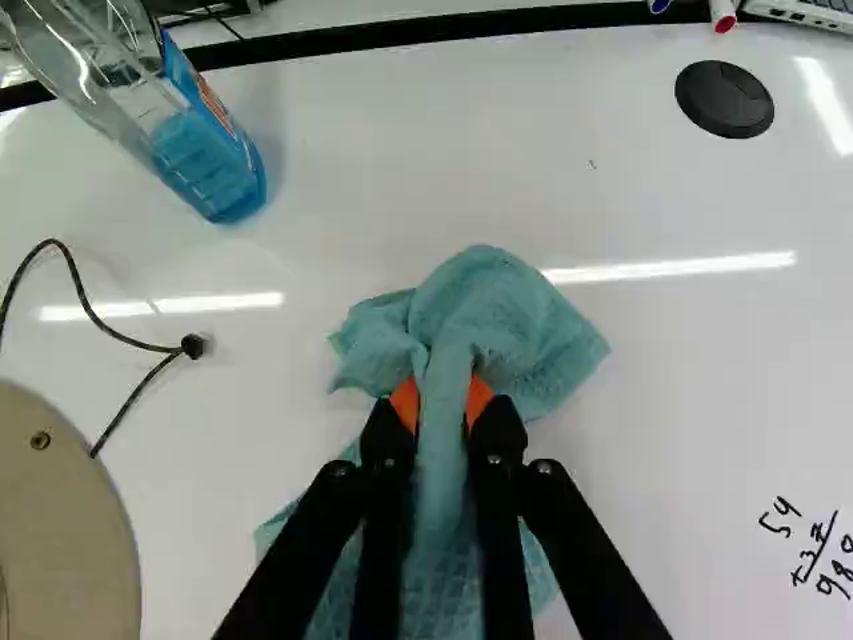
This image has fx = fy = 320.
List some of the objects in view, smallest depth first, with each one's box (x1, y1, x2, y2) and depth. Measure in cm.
1. black round grommet: [181, 333, 205, 360]; 22.2 cm
2. black round grommet: [674, 60, 774, 139]; 27.2 cm

